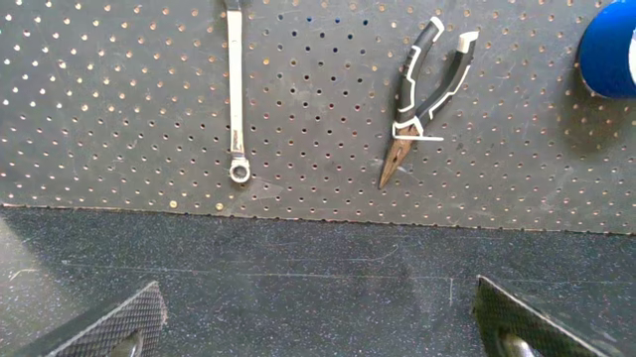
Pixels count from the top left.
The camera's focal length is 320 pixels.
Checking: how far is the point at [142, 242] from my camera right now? 325 mm
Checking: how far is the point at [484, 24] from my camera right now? 293 mm
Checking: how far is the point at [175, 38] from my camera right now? 298 mm
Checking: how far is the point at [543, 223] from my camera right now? 377 mm
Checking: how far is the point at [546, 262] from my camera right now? 334 mm
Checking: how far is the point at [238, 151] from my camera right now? 332 mm
